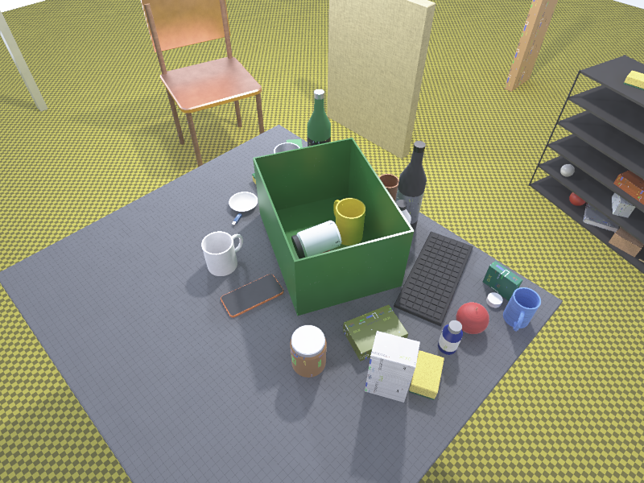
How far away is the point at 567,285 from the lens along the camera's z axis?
216.7cm

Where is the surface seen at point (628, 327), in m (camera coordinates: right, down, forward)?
(1.323, 0.370, 2.017)

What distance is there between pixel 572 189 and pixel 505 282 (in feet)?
4.822

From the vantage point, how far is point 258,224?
4.722 feet

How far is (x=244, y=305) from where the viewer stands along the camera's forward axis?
4.026ft

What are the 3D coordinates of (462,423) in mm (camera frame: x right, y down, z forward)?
(311, 401, 1032)

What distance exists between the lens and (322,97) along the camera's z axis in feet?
4.562

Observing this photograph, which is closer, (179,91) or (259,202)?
(259,202)

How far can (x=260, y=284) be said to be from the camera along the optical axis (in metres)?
1.273

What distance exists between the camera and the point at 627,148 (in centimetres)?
218.6

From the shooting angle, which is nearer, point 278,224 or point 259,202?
point 278,224

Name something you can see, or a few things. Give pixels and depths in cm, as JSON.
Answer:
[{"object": "box", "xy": [368, 327], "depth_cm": 115.0}, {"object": "mug", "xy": [224, 259], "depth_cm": 125.6}, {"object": "jar", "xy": [316, 240], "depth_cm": 120.9}]

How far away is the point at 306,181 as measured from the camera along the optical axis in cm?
143.0

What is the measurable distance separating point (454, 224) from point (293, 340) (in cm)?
160.5

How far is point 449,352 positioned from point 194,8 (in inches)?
84.92

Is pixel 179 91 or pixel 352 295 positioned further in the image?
pixel 179 91

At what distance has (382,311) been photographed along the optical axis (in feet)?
3.880

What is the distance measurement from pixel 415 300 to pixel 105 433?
79.5cm
